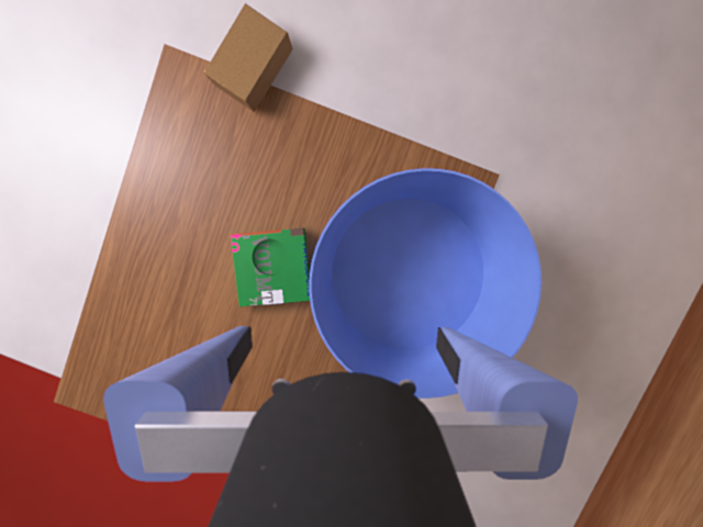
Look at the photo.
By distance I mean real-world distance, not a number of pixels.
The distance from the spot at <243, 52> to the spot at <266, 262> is 0.178 metres.
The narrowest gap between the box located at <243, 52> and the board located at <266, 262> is 0.109 metres.
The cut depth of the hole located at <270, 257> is 0.005 metres.
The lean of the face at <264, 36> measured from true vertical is 90°.
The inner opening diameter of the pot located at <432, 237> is 0.164 metres.
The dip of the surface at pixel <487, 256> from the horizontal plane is 78°.
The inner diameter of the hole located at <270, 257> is 0.034 metres.
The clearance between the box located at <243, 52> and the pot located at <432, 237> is 0.128 metres.
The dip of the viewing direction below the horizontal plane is 85°.
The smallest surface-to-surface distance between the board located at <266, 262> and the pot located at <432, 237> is 0.018 metres.
